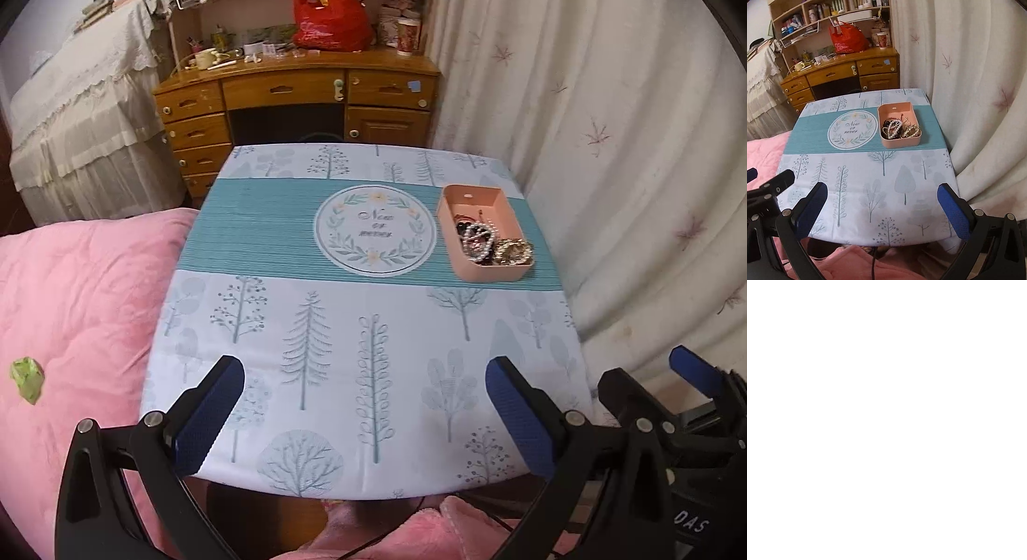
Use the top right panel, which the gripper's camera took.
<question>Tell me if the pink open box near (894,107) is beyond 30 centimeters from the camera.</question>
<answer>yes</answer>
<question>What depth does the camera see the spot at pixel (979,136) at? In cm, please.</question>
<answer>approximately 29.8 centimeters</answer>
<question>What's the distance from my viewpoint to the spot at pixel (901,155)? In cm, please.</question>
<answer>approximately 46.9 centimeters</answer>
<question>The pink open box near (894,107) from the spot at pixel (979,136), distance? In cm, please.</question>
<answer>approximately 38.6 centimeters</answer>
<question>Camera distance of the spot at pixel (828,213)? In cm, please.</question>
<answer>approximately 34.5 centimeters</answer>
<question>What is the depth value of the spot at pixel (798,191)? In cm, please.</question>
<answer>approximately 38.8 centimeters</answer>
